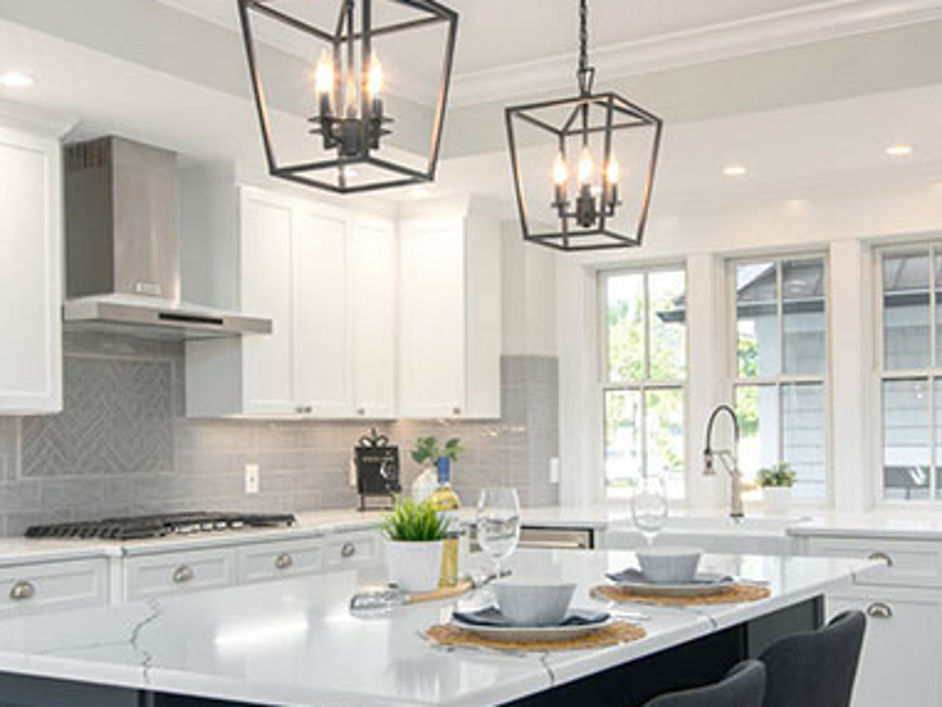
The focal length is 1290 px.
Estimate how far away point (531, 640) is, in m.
2.084
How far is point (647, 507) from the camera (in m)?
3.053
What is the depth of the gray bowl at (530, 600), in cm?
214.6
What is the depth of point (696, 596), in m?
2.682
